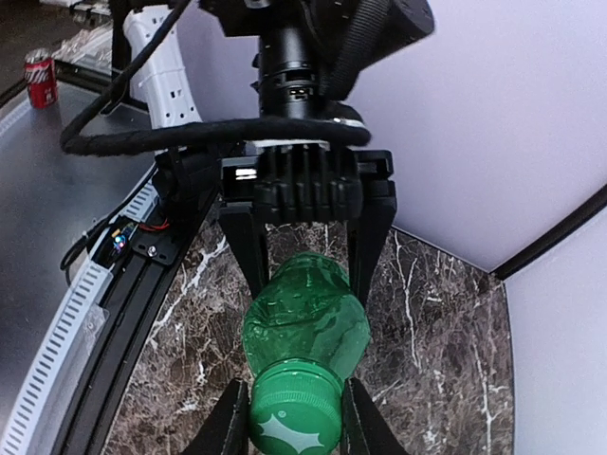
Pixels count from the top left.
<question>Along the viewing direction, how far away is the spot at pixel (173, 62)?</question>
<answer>346mm, roughly.</answer>
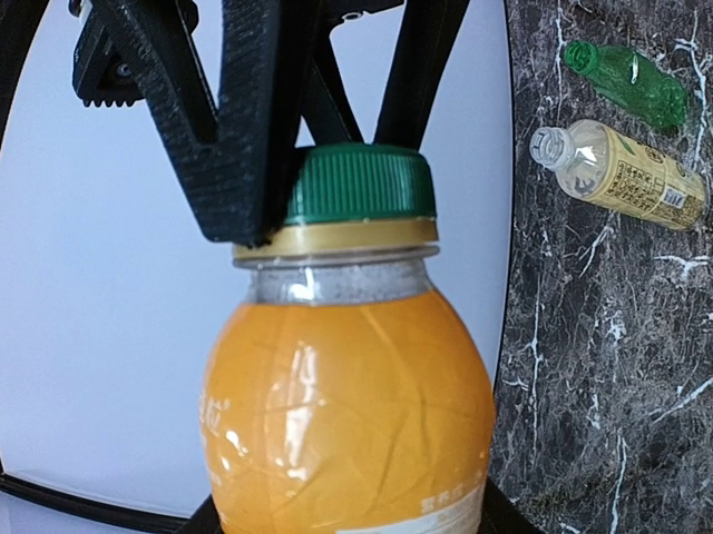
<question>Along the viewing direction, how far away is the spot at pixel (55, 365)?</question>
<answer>506mm, roughly.</answer>
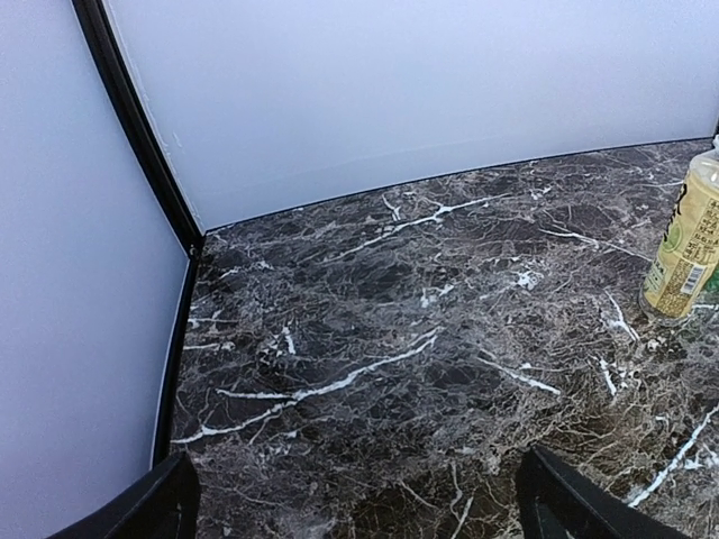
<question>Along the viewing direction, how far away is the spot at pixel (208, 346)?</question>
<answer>411mm, roughly.</answer>
